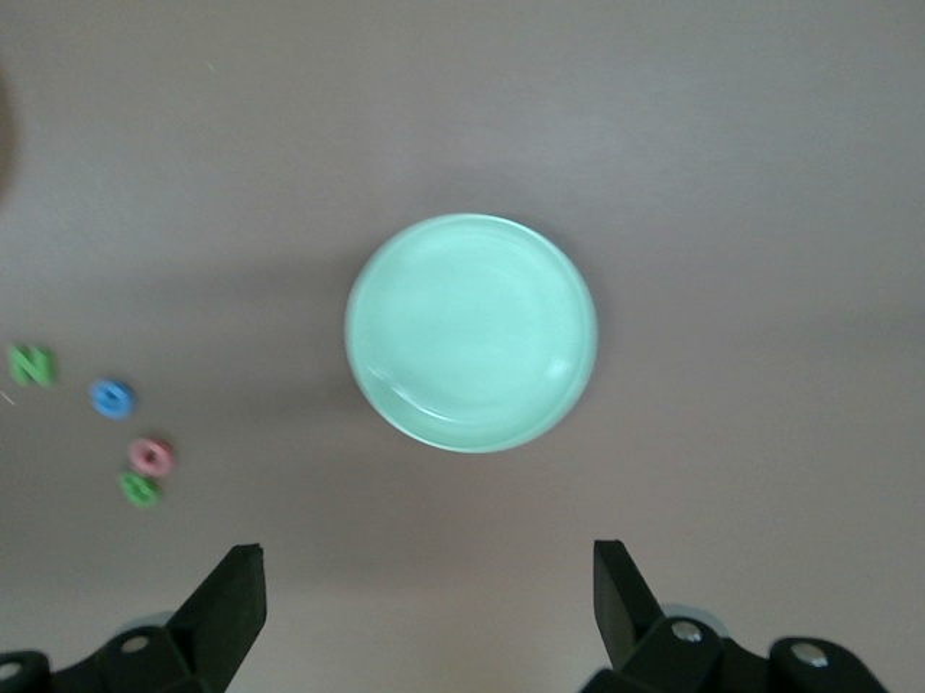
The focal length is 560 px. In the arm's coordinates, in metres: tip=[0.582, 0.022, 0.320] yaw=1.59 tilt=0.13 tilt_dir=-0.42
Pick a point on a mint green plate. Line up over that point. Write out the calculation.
Mint green plate: pixel (473, 325)
Spot straight below the gripper: (470, 330)
Error right in the picture ≈ 0.002 m
Error up in the picture ≈ 0.004 m
Picture right, in the arm's axes = (cos(yaw), sin(yaw)) = (cos(1.59), sin(1.59)) = (-0.019, 1.000)
Picture up, in the arm's axes = (-sin(yaw), cos(yaw)) = (-1.000, -0.019)
Move = error right · picture right + error up · picture up = 0.002 · (-0.019, 1.000) + 0.004 · (-1.000, -0.019) = (-0.004, 0.002) m
Target = tip + move = (0.582, 0.022) + (-0.004, 0.002) = (0.578, 0.024) m
Length of the move = √((-0.004)² + 0.002²) = 0.004 m
Lined up to begin with (within 0.02 m)? 0.004 < 0.02, so yes
